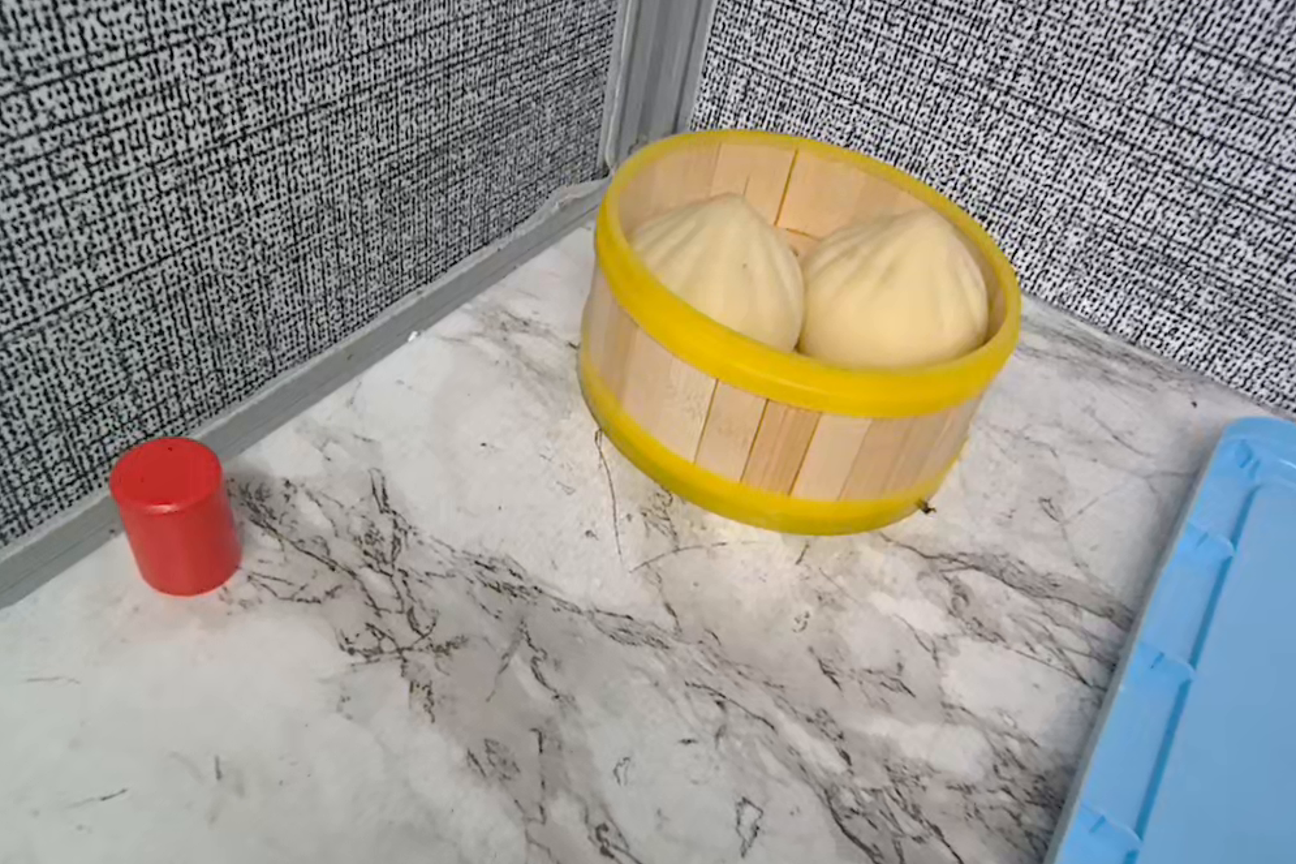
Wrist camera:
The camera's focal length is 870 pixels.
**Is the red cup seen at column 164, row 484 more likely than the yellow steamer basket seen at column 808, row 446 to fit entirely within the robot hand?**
yes

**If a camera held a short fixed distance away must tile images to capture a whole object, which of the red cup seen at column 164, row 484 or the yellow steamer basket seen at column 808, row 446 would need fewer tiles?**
the red cup

